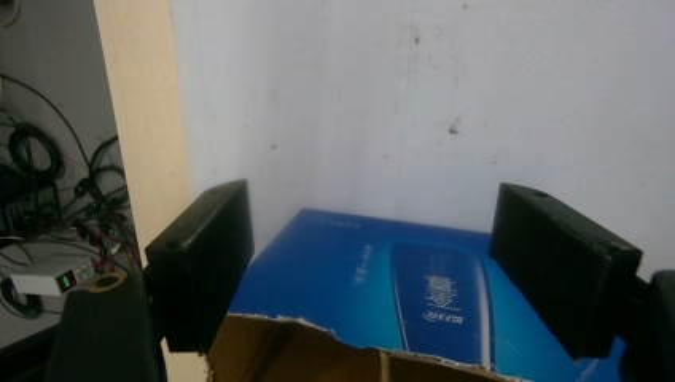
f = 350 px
farther one between the point at (80, 27) and the point at (465, 66): The point at (80, 27)
measured depth of the box located at (381, 287): 0.209m
larger camera distance the point at (446, 163) or the point at (497, 303): The point at (446, 163)
camera depth of the point at (626, 172): 0.263m
estimated depth of the point at (569, 172): 0.271m
